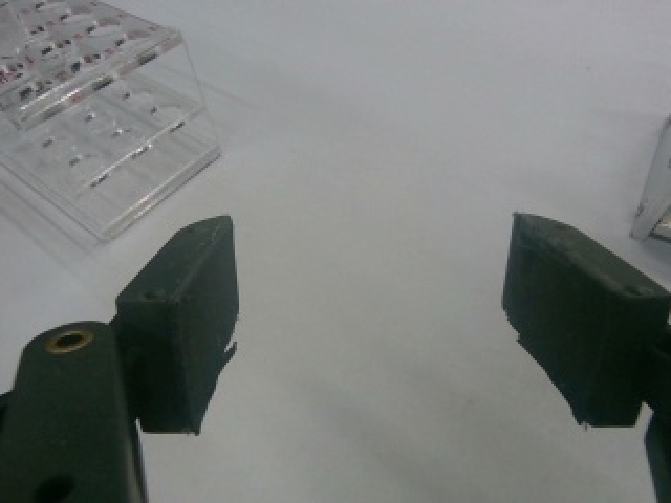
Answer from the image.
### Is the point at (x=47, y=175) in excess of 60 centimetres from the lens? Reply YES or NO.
NO

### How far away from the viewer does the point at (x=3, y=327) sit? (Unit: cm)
20.1 centimetres

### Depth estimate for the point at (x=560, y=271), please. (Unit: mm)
82 millimetres

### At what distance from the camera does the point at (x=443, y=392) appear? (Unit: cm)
17.1 centimetres

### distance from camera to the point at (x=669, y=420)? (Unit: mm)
66 millimetres

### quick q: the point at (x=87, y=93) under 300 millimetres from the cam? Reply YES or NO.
YES

